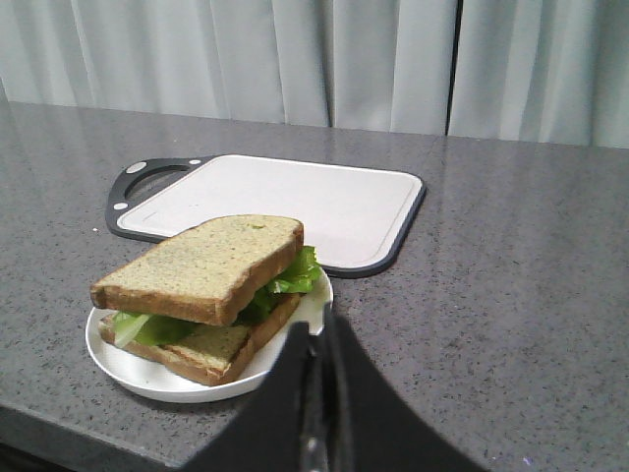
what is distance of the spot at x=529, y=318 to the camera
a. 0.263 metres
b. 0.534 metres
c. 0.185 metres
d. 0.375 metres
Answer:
d
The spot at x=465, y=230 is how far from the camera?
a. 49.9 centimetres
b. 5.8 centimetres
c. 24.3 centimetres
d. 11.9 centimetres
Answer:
a
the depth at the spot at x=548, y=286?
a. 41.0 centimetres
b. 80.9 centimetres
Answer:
a
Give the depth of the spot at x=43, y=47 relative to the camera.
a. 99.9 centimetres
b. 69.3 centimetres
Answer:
a
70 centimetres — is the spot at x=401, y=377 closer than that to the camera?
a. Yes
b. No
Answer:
a
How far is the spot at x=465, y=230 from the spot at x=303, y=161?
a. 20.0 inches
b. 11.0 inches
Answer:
b
